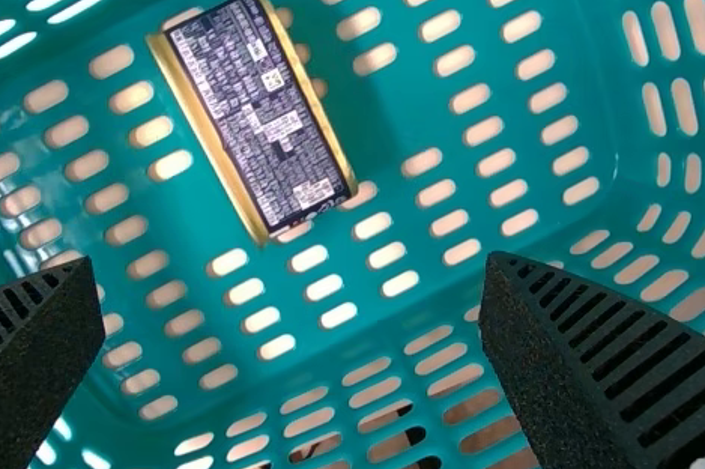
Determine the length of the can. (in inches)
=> around 3.5 inches
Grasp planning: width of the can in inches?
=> around 1.9 inches
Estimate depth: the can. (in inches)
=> around 9.2 inches
